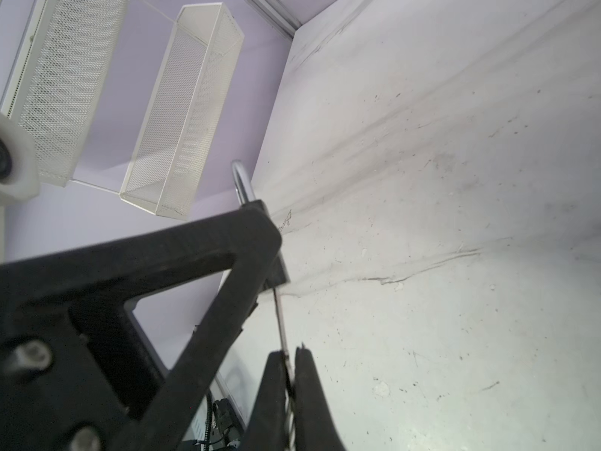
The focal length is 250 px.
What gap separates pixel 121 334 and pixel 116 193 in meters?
0.47

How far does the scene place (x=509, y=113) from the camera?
0.23 m

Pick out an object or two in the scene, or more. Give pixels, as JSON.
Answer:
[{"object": "key", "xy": [279, 312]}]

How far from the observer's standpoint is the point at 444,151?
26.3cm

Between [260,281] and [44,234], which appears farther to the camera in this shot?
[44,234]

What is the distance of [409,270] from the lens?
0.26 meters

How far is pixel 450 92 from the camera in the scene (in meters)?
0.27

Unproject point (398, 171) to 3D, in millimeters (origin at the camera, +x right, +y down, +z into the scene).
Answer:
(112, -58, 297)

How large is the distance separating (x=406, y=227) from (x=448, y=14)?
237 mm

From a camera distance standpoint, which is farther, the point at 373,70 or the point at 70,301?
the point at 373,70

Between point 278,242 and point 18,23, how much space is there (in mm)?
552

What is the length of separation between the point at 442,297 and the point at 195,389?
0.23 meters

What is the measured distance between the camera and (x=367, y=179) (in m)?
0.33

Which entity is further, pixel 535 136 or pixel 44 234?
pixel 44 234

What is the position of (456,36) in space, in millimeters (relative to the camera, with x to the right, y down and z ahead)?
(171, -195, 282)

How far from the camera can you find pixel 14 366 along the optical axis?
0.160 feet

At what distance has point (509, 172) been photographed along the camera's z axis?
21.9 cm

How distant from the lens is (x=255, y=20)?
563mm
